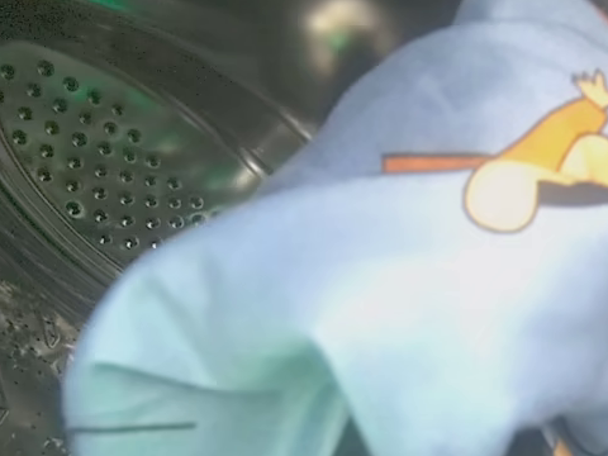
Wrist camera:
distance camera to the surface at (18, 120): 43.8 centimeters
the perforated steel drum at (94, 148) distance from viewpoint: 44.1 centimeters
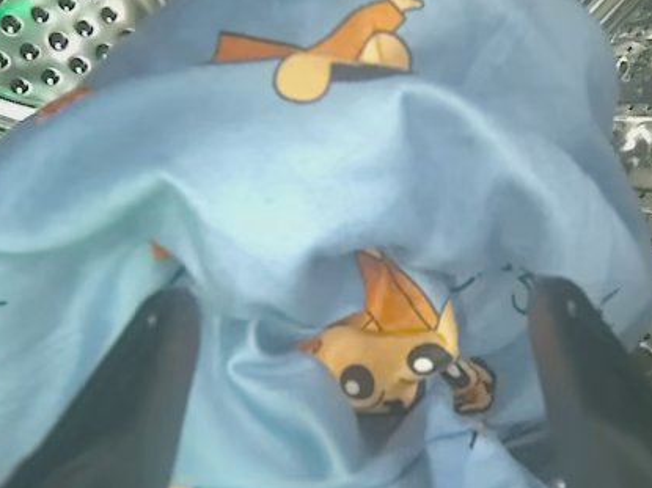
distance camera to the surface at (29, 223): 11.7 centimeters
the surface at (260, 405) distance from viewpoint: 12.8 centimeters
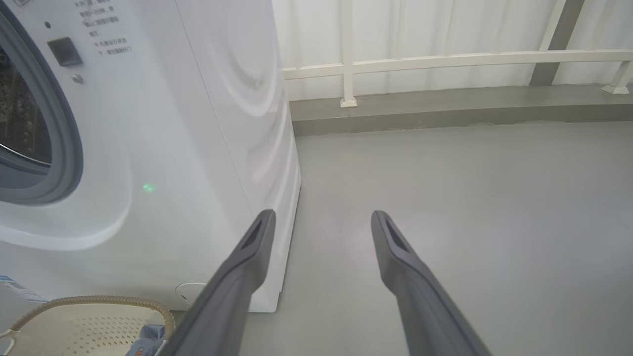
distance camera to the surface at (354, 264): 54.4 centimeters
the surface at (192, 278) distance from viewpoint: 38.5 centimeters
